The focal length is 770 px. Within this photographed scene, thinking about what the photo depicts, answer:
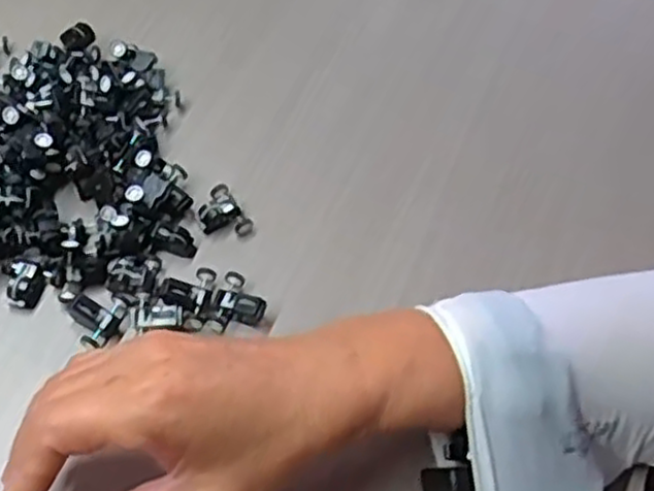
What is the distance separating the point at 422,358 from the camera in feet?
1.045

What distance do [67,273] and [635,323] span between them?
270 mm

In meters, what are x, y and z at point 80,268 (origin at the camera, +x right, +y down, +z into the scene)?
(-0.129, 0.012, 0.391)

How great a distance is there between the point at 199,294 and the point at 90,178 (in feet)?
0.306

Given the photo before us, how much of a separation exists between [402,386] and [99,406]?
118mm

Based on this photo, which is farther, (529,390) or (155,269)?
(155,269)

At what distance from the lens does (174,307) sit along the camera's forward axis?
386 mm

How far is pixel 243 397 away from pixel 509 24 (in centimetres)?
50.4

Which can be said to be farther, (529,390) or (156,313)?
(156,313)

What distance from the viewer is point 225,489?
286mm

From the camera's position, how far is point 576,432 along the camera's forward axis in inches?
13.28

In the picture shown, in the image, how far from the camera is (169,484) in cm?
28.8

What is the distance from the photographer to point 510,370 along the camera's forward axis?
1.056 feet

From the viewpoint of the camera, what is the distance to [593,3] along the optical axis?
0.640 metres

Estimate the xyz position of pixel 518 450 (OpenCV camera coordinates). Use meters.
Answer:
(0.075, 0.082, 0.327)

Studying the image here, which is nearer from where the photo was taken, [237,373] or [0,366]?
[237,373]

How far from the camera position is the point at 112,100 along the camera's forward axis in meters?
0.441

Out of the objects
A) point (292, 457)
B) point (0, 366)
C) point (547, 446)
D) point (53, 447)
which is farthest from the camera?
point (0, 366)

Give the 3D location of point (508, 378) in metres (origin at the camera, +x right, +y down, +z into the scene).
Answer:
(0.070, 0.052, 0.321)

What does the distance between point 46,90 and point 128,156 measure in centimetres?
6.8

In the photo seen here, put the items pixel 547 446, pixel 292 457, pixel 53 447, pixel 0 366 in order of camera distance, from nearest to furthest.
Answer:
pixel 53 447
pixel 292 457
pixel 547 446
pixel 0 366

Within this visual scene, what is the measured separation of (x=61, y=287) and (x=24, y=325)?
2.7 centimetres

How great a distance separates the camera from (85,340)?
0.374 meters
